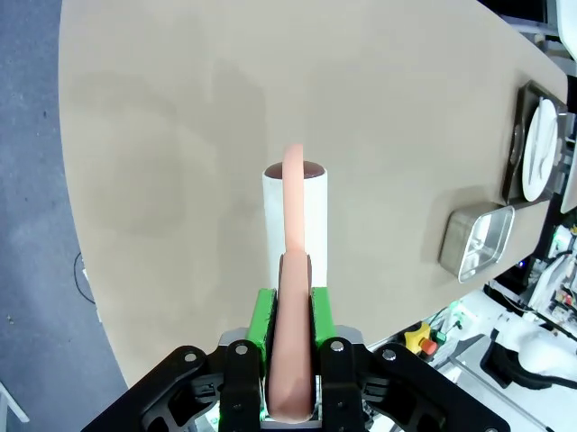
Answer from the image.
What's the distance from my viewpoint to the surface at [120, 206]? Give it in inches. A rough figure will do. Answer in JSON.
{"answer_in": 10}
What's the camera depth reading for the table at [181, 135]? Give it in inches. A rough figure will do. Answer in JSON.
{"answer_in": 11}
what is distance between the table at [181, 135] and the surface at [205, 387]
Give it in inches. A rough figure will do. Answer in JSON.
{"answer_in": 9}
How far from the camera would you say the surface at [35, 329] is? Give it in inches. A rough figure will do. Answer in JSON.
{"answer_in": 40}
What's the as-the-crow-flies distance from the surface at [224, 136] to the surface at [322, 142]? Give it in inches. A rough figure will do. Answer in JSON.
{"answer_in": 4}
